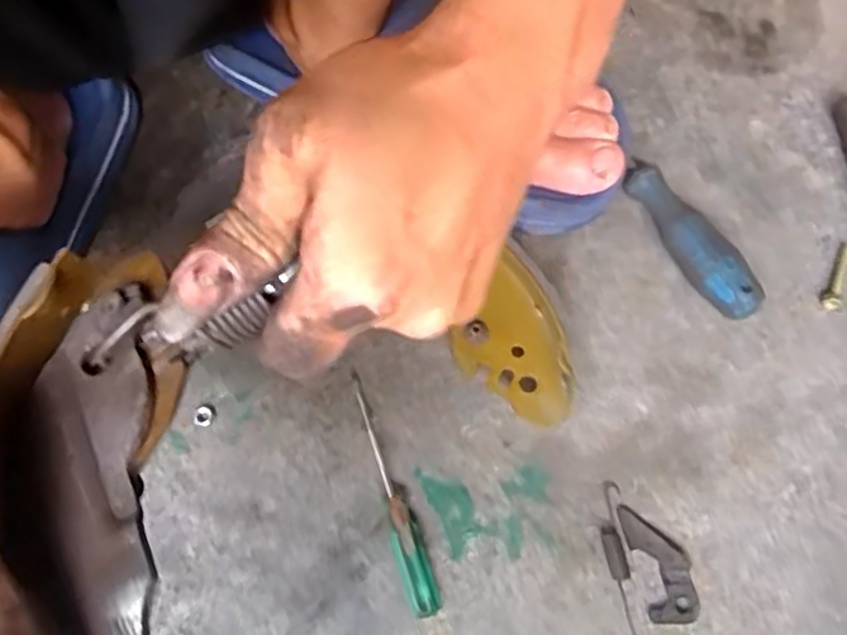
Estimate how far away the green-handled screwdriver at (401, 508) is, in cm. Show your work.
Edge pixels: (357, 372), (429, 617)
Real span parallel to the image plane ≈ 12.5 cm
Span in pixels = sqrt((429 - 357)^2 + (617 - 372)^2) = 255 px
Focal length ≈ 740 px
Distance = focal length * real span / span in pixels = 740 * 12.5 / 255 = 36.3 cm
